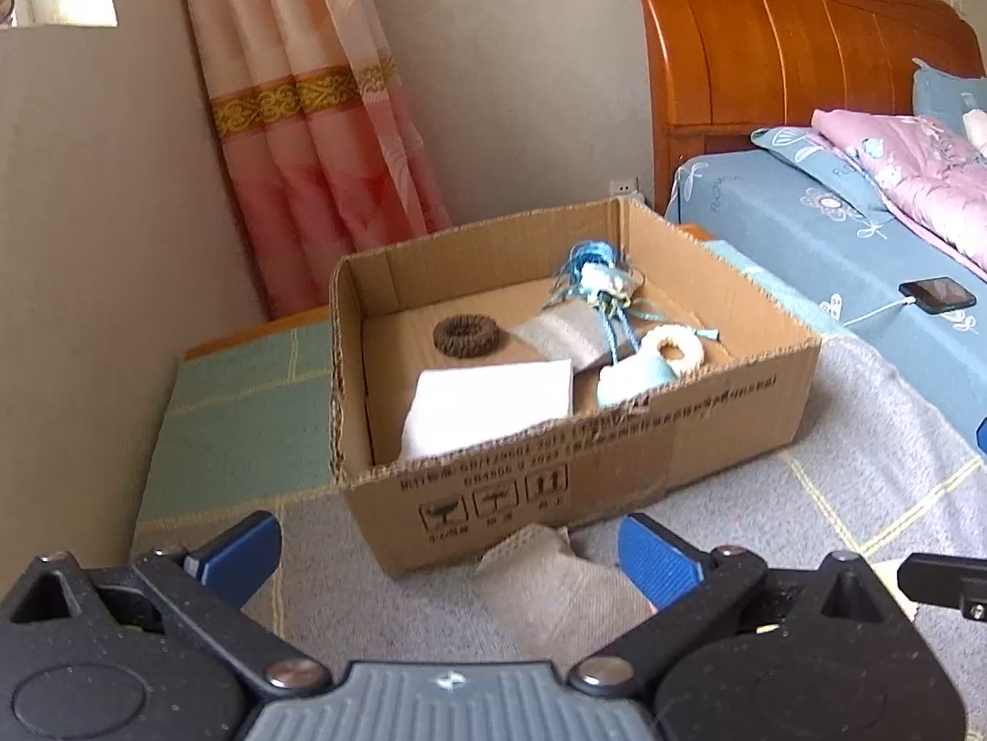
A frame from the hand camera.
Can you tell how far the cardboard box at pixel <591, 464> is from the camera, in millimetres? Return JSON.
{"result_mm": 230}

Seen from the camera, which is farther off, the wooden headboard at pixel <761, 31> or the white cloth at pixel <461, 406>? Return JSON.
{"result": "wooden headboard"}

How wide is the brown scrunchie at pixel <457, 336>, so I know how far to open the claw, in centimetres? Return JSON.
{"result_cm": 4.5}

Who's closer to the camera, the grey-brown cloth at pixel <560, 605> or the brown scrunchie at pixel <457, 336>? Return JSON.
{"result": "grey-brown cloth"}

